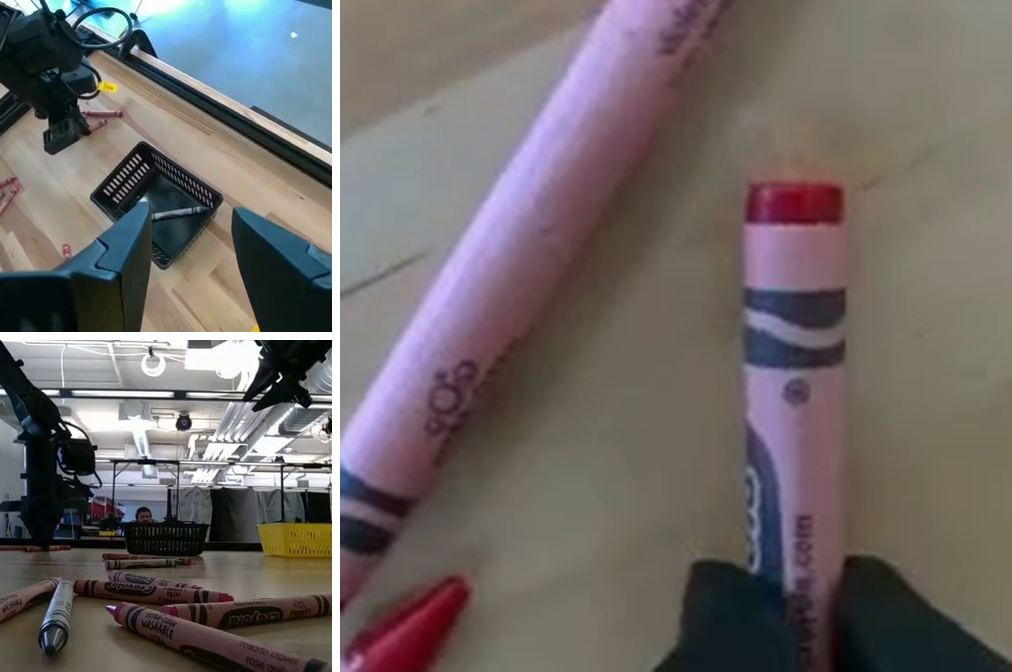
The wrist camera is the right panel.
Operator: Distance from the red crayon at 794,348 to pixel 1010,411?
Robot: Approx. 2.0 centimetres
Operator: How far does the camera sit from the red crayon at 794,348?
Robot: Approx. 8.7 centimetres
Operator: Work out how far pixel 473,514 is from the camera's viewpoint.
Robot: Approx. 9.6 centimetres
Operator: Find the depth of pixel 518,670.
Robot: Approx. 9.9 centimetres
Operator: Report the depth value at pixel 416,292.
Robot: Approx. 9.2 centimetres
Operator: Can you tell how far pixel 893,146 is from the camera?
Robot: Approx. 8.9 centimetres
Operator: From where this photo was taken, how far away is pixel 670,457?
Robot: Approx. 9.5 centimetres
